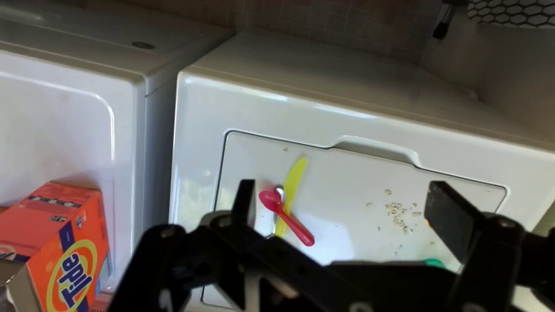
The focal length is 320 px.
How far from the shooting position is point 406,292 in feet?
0.28

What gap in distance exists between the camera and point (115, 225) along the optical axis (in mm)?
623

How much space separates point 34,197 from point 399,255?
0.66m

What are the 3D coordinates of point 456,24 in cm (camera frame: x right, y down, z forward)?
(61.9, -46.8, 111.6)

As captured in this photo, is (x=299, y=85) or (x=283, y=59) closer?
(x=299, y=85)

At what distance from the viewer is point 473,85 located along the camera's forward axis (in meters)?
0.93

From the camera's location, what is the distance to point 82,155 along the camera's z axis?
0.55m

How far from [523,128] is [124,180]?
0.77 meters

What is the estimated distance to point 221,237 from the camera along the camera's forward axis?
0.350 feet

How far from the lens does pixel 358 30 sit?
1.31m

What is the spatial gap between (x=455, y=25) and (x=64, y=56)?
118.5 centimetres

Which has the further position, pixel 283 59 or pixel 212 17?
pixel 212 17

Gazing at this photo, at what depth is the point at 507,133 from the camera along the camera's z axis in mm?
556

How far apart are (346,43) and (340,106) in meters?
0.94

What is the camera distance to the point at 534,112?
684mm

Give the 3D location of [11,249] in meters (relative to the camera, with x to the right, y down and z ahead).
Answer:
(-0.360, 0.124, 0.427)

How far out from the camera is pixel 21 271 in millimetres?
407

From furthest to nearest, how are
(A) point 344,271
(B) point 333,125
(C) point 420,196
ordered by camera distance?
(C) point 420,196
(B) point 333,125
(A) point 344,271

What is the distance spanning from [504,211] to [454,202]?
0.56 m

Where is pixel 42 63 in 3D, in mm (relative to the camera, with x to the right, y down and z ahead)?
(-362, -143, 485)

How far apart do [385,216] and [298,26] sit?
98.7 cm

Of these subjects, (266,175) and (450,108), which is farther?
(450,108)

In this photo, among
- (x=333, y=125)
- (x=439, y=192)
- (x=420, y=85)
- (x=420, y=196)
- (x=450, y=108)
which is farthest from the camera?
(x=420, y=85)
